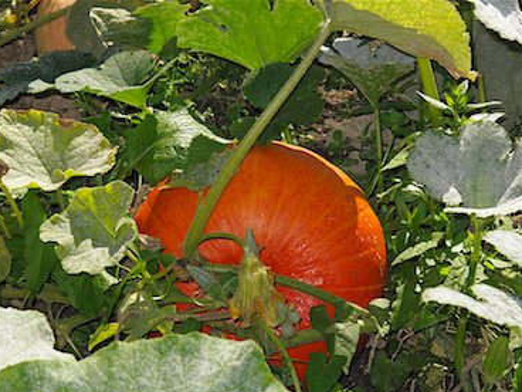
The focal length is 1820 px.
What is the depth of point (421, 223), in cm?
202.1
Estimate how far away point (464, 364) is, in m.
2.019
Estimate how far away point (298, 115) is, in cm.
206.5
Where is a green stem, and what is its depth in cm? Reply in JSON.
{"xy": [248, 145], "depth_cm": 193.9}
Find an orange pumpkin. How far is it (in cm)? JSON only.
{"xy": [285, 227], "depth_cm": 201.4}
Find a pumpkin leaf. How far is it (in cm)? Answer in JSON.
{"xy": [485, 169], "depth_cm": 187.7}
